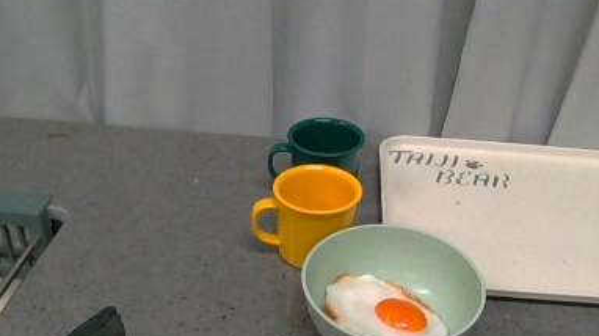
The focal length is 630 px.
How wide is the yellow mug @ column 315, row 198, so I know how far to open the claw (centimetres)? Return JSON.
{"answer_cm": 8.9}
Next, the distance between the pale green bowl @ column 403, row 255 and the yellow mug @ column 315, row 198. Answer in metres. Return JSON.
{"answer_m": 0.104}
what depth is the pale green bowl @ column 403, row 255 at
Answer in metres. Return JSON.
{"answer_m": 0.516}
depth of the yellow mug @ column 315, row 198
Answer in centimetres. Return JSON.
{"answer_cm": 57.3}
